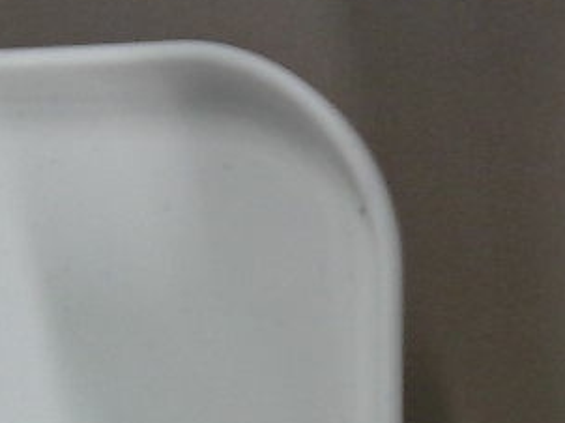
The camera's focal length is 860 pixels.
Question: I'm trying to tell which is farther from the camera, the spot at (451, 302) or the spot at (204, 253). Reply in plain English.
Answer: The spot at (451, 302), by depth.

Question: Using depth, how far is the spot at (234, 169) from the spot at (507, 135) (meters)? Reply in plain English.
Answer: Around 0.107 m, point to point.

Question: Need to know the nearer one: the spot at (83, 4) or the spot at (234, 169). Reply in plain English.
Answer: Looks like the spot at (234, 169).

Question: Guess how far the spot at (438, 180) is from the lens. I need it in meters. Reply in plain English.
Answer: Looks like 0.261 m.

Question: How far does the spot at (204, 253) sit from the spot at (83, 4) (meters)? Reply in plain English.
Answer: Around 0.140 m.

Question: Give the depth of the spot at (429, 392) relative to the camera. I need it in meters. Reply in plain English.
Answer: About 0.268 m from the camera.

